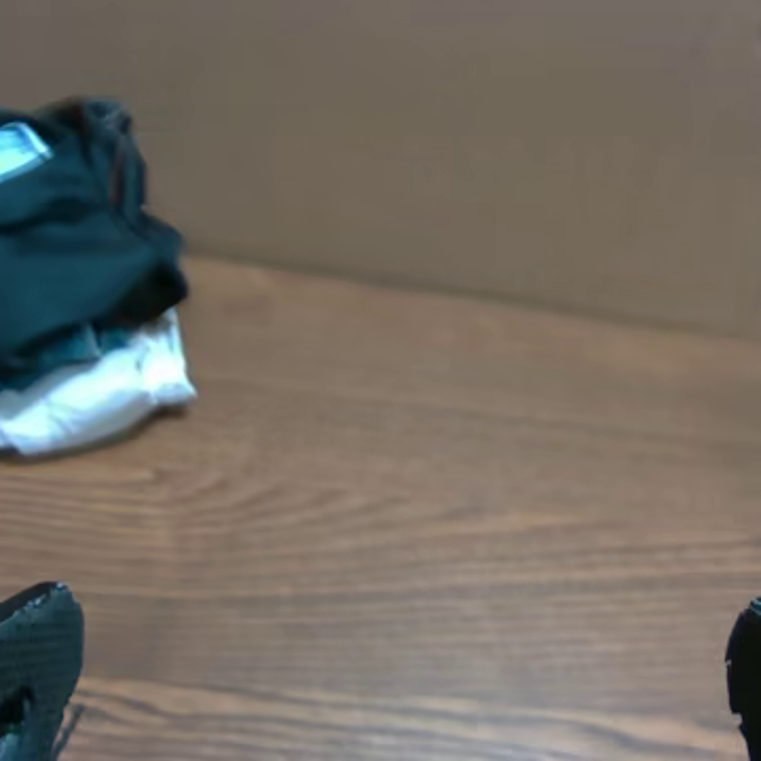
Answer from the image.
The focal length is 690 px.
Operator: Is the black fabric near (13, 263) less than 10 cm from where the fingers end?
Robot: No
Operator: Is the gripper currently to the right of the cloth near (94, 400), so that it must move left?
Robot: Yes
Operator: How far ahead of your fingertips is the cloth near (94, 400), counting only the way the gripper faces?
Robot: 249 mm
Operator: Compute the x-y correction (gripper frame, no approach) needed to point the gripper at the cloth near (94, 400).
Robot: 168 mm to the left and 96 mm down
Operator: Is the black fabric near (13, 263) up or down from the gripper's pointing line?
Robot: Down
